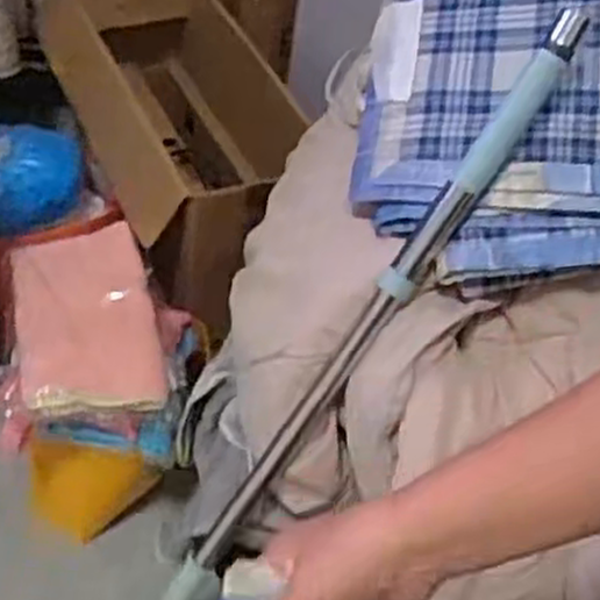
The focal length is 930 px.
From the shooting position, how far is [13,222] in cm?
137.9

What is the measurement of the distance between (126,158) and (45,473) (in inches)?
23.75

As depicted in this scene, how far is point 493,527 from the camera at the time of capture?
495 mm

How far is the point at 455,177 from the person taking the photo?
2.727ft

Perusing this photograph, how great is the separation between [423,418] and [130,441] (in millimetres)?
503

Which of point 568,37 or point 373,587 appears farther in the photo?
point 568,37

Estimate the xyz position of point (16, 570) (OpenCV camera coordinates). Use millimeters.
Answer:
(-394, 375, 1316)

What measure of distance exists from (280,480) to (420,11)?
486 millimetres

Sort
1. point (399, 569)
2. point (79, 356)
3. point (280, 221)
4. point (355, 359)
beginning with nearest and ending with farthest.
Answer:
point (399, 569) < point (355, 359) < point (280, 221) < point (79, 356)

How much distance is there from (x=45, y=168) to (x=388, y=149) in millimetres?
710

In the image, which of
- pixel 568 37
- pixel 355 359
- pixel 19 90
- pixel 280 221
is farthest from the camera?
pixel 19 90

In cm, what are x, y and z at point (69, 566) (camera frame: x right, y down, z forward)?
(-32.7, 37.7, 133.9)

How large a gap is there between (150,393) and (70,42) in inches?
29.16

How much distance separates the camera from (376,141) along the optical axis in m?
0.893

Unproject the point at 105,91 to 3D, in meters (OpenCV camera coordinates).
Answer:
(-0.348, -0.373, 1.644)

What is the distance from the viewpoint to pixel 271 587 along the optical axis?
0.537 m

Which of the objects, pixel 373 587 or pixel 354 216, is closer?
pixel 373 587

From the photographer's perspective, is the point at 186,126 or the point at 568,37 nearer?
the point at 568,37

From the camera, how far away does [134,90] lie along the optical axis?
5.395 feet

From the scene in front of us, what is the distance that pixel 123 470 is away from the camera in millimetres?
1369

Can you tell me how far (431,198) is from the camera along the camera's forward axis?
33.75 inches

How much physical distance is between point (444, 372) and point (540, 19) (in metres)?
0.351

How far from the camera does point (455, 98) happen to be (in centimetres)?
87.4
